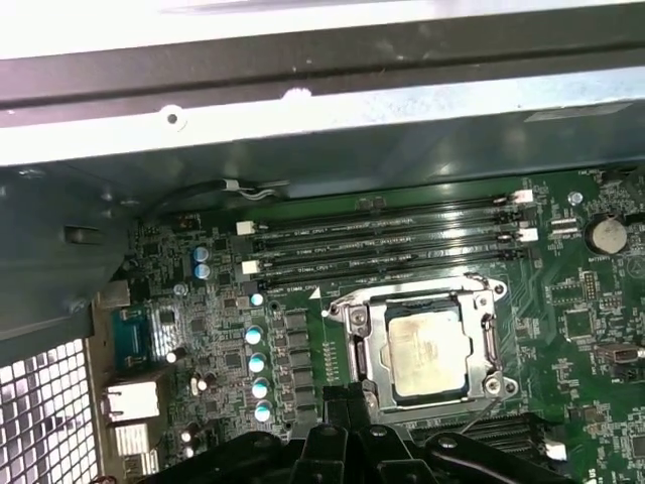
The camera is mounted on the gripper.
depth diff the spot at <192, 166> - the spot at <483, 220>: -8.2 cm
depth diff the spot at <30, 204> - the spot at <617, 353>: -10.5 cm
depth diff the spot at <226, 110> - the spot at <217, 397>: -14.5 cm
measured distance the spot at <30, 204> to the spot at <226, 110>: 7.7 cm
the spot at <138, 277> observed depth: 21.6 cm
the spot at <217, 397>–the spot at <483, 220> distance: 17.7 cm
